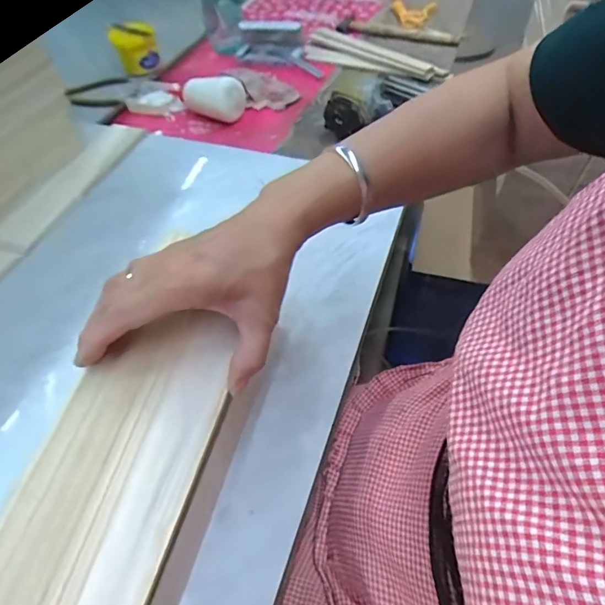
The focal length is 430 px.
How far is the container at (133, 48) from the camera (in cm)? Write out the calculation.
Edge pixels: (132, 21), (132, 76)
Real span ~ 10.3 cm
Span in pixels = 76 - 21 = 55 px
Distance from the camera = focal length * real span / span in pixels = 430 * 10.3 / 55 = 80.5 cm
